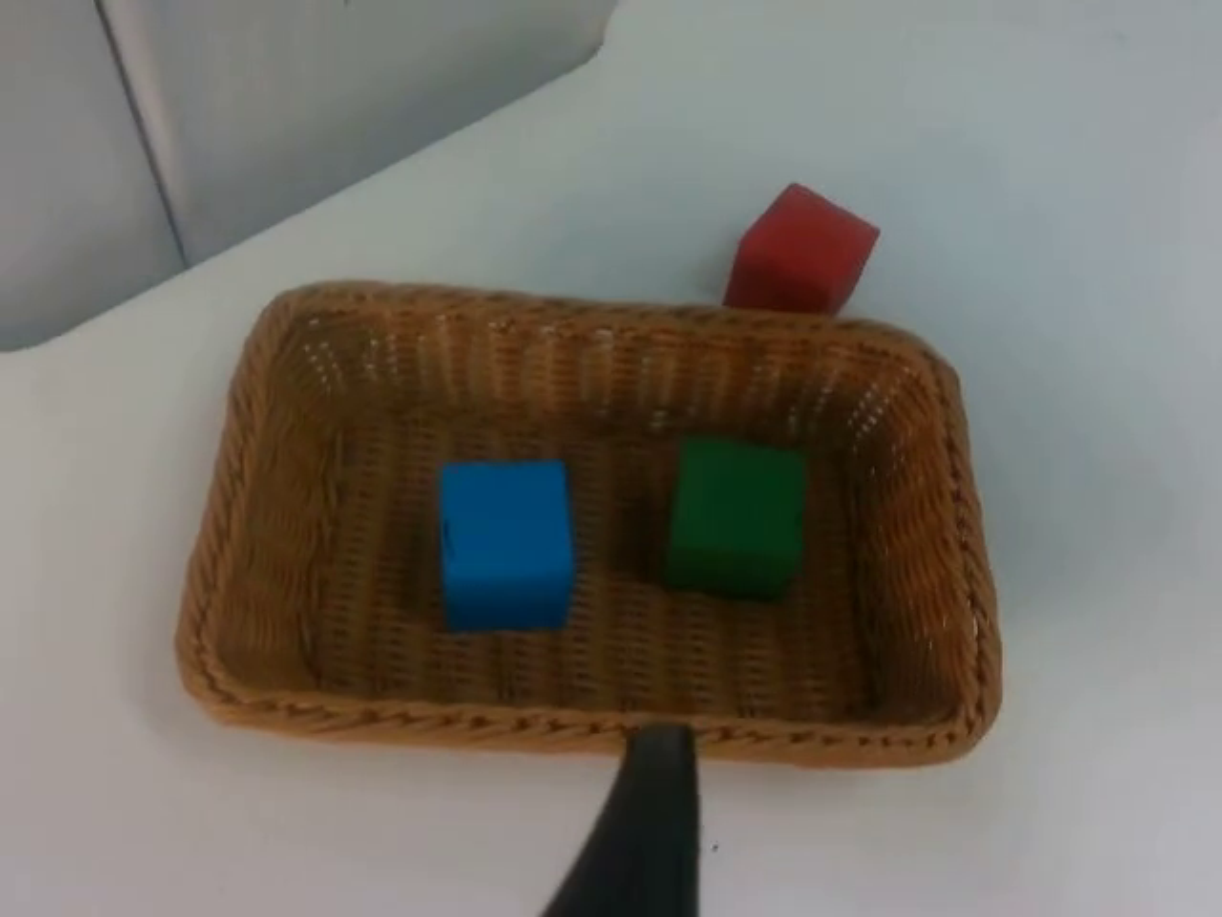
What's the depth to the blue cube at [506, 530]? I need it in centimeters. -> 43.7
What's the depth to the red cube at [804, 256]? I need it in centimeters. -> 53.9
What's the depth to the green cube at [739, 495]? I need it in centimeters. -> 45.5
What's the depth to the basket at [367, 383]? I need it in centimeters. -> 50.8
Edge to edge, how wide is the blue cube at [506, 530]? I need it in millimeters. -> 48
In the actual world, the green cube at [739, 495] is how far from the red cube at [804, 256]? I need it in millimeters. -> 143
